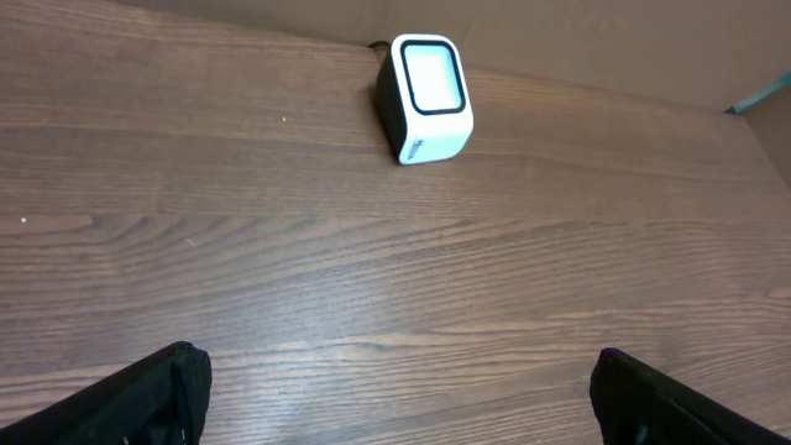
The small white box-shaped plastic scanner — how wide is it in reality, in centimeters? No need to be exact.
11 centimetres
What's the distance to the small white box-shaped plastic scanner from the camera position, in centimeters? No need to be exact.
43 centimetres
